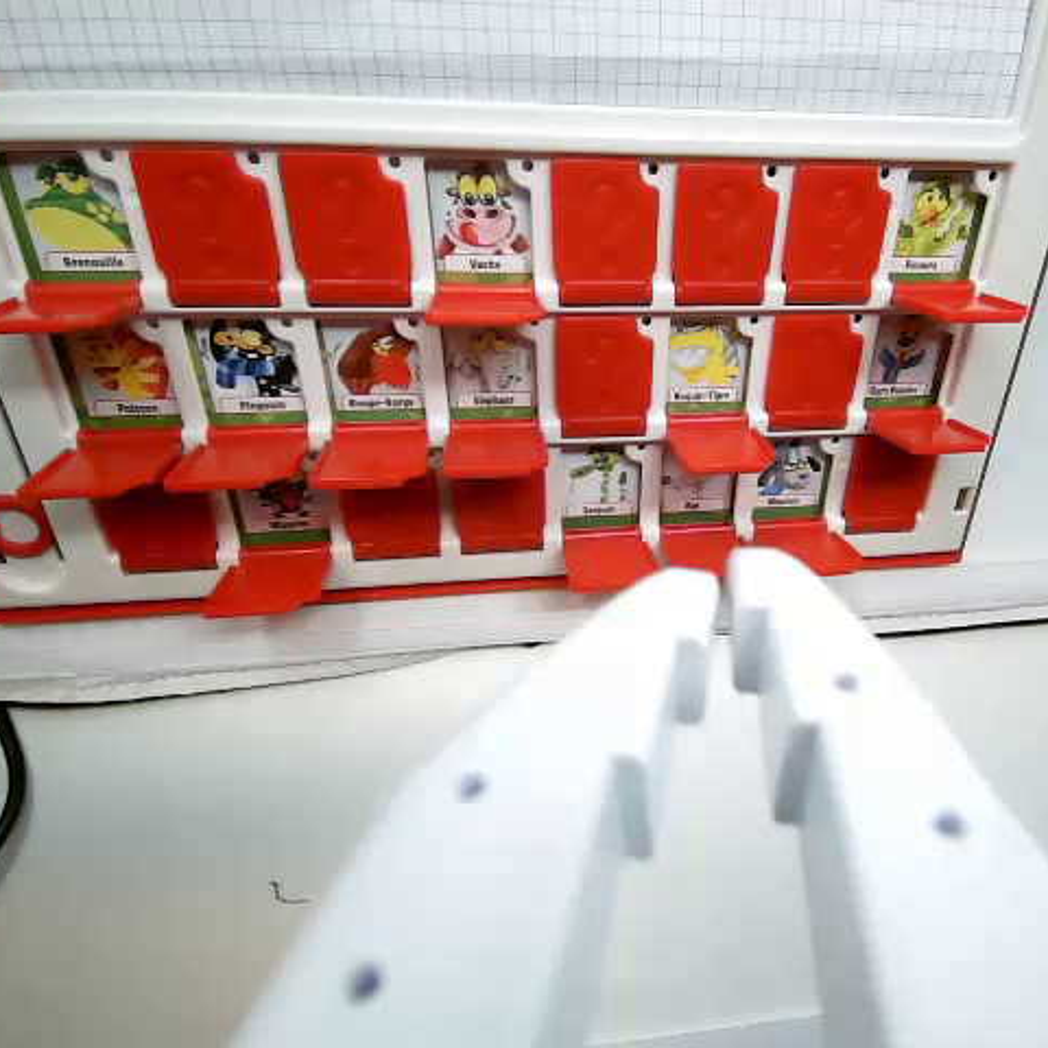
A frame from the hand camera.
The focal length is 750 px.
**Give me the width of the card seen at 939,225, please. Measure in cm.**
About 2.4 cm, judging by the image.

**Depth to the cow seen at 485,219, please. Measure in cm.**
Its depth is about 19.4 cm.

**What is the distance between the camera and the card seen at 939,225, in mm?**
It's about 217 mm away.

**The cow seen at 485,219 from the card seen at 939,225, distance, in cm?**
~12.8 cm

